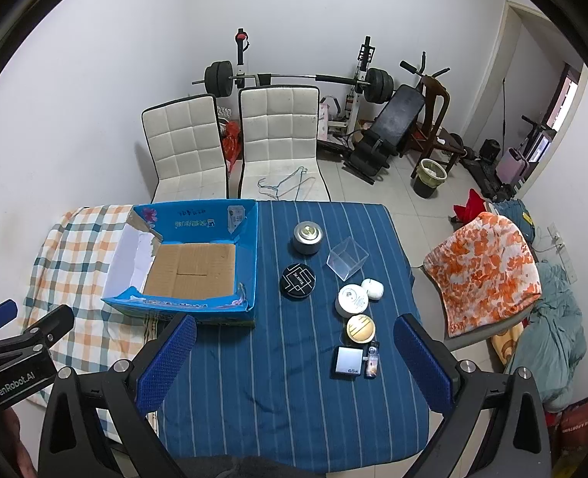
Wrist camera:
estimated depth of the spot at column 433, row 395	6.4 cm.
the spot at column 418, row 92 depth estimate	151.3 cm.
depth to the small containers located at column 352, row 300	46.8 cm.
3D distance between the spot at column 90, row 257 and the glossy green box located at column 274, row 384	Not in this picture.
